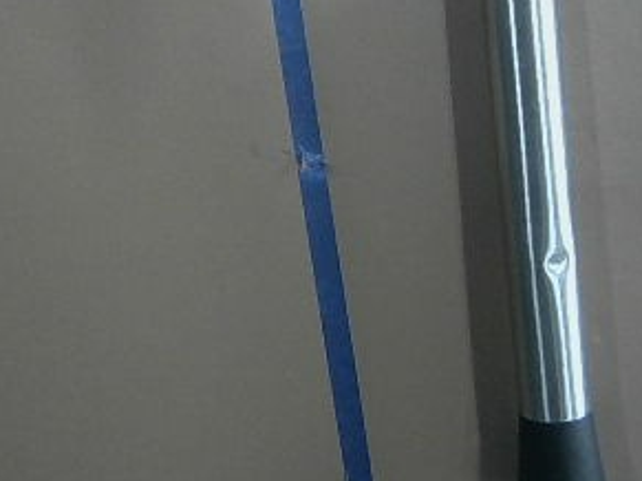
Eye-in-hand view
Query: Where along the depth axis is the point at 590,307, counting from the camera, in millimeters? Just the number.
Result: 369
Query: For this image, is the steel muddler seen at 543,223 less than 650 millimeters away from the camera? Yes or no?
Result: yes
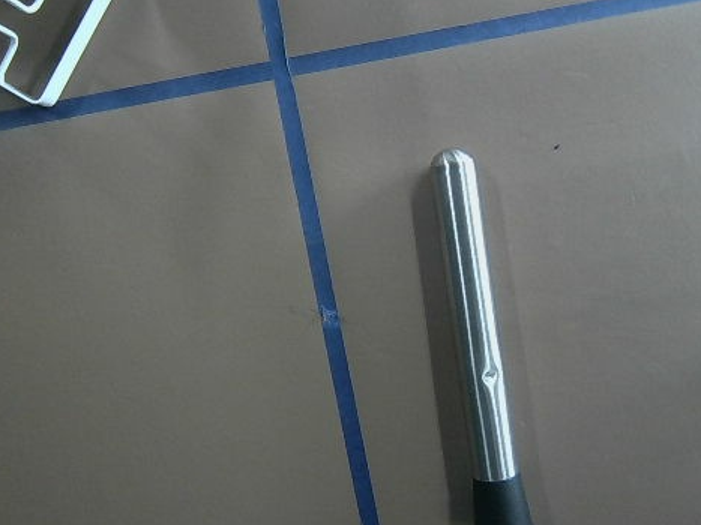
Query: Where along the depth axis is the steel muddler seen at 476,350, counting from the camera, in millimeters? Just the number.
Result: 357
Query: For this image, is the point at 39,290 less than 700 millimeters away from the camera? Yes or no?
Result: yes
